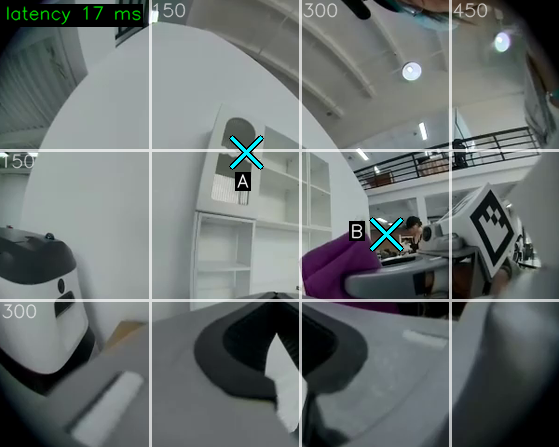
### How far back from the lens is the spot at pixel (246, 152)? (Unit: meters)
About 0.71 metres.

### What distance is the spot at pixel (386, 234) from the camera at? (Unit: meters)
About 6.03 metres.

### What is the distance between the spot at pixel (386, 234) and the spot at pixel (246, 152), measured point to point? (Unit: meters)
About 7.68 metres.

